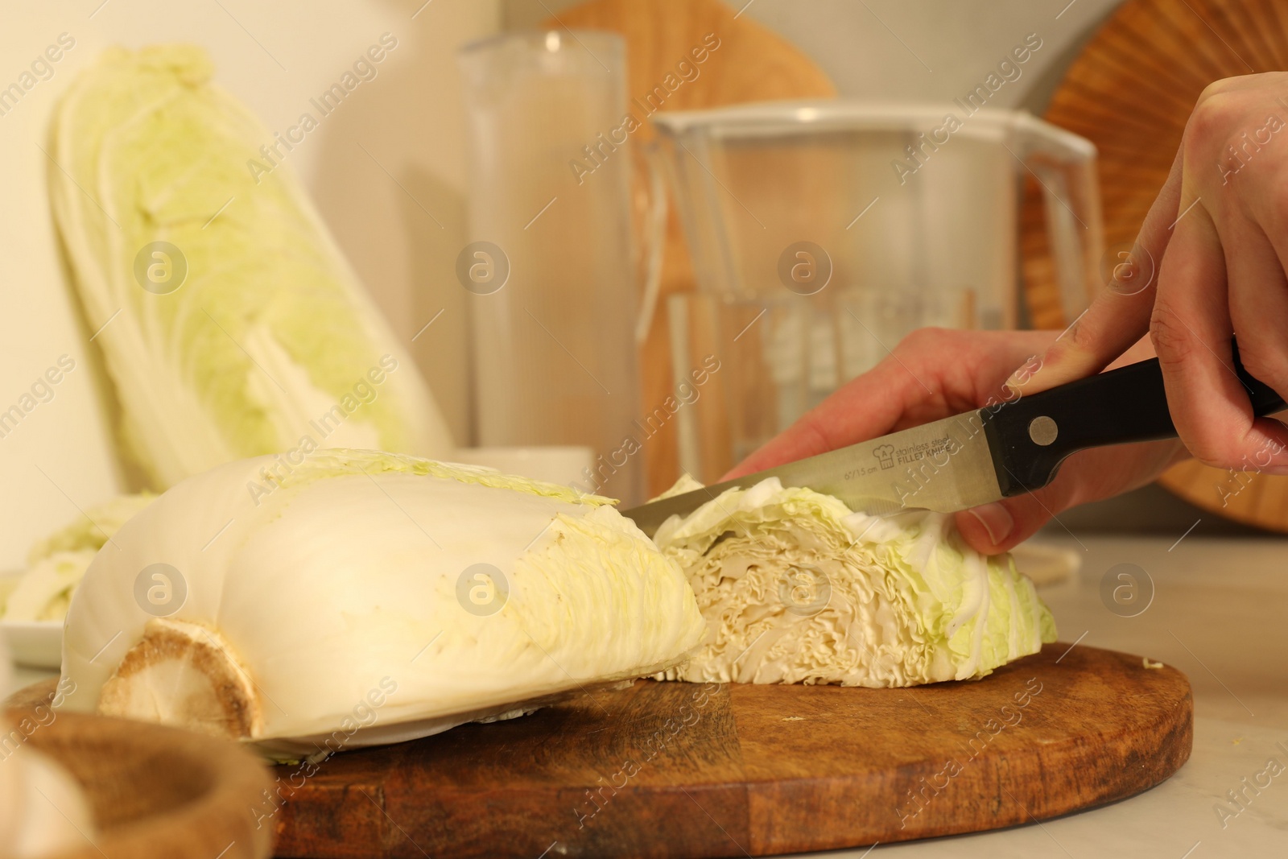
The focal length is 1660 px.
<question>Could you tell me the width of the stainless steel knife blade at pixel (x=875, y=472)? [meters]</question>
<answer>0.027m</answer>
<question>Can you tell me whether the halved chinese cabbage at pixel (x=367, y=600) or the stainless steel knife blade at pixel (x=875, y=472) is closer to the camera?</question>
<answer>the halved chinese cabbage</answer>
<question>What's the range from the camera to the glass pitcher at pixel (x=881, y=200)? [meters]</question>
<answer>0.882m</answer>
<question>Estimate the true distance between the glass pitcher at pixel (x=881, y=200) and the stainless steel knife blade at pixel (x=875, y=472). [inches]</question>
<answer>12.5in</answer>
